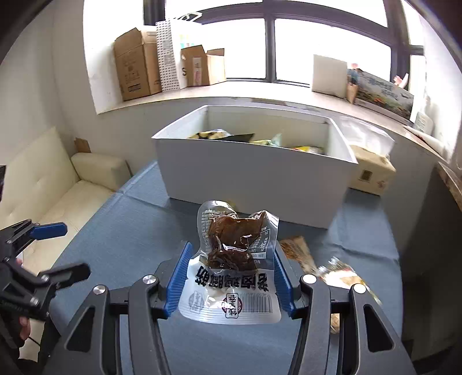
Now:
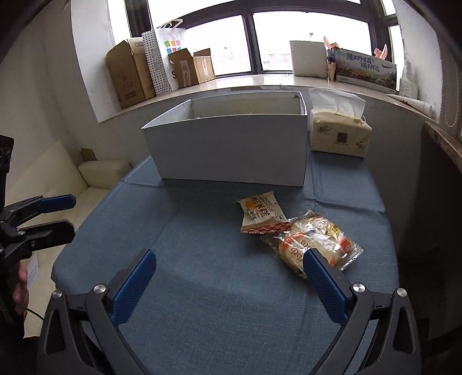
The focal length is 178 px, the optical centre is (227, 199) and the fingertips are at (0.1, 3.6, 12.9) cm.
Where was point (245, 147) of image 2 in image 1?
[279, 183]
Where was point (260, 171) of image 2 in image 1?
[289, 210]
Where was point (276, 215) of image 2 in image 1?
[310, 268]
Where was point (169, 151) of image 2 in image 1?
[183, 171]
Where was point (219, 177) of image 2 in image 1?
[240, 209]
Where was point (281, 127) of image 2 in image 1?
[325, 169]
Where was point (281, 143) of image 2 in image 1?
[320, 186]
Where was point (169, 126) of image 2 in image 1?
[188, 142]
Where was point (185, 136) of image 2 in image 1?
[207, 157]
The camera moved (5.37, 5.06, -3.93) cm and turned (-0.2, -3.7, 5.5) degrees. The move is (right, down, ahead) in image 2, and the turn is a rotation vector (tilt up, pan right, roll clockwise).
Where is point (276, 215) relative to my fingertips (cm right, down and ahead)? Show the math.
In image 1: (310, 268)
Lens distortion: too large to triangulate
Depth by eye ≈ 21.2 cm
Right of the camera ≈ 6.0 cm
Down from the camera ≈ 1.9 cm
From the fingertips = (right, down, depth) - fingertips = (6.0, 1.9, 21.2) - (0.1, 3.6, 12.9) = (5.9, -1.7, 8.3) cm
Between the fingers? no
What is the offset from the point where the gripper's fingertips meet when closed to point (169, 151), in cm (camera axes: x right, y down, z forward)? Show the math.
In image 1: (183, 171)
Lens distortion: too large to triangulate
Depth by eye ≈ 30.5 cm
Right of the camera ≈ -10.7 cm
Down from the camera ≈ -8.8 cm
From the fingertips = (right, down, depth) - fingertips = (-10.7, -8.8, 30.5) - (0.1, 3.6, 12.9) = (-10.8, -12.4, 17.6) cm
Between the fingers? no
